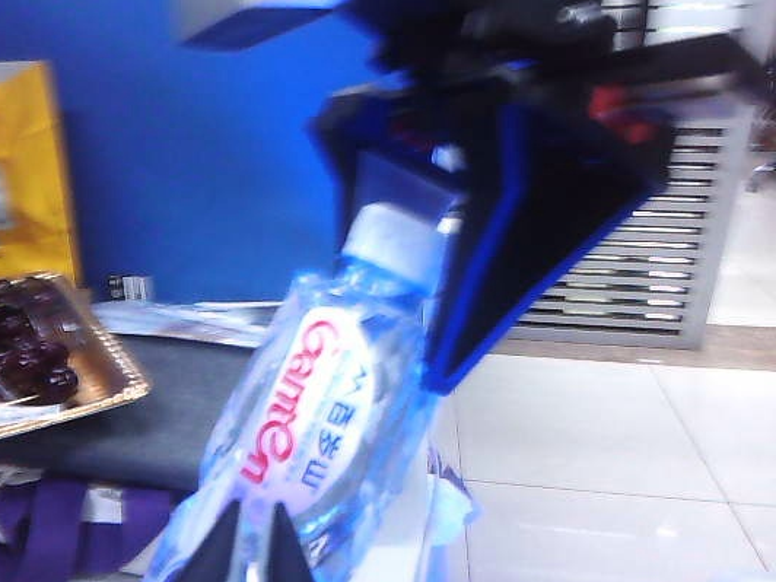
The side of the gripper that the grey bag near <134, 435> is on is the left.
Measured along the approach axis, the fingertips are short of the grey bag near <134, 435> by 11.7 in.
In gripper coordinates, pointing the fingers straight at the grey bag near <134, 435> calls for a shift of 5.2 in left and 11.1 in down.
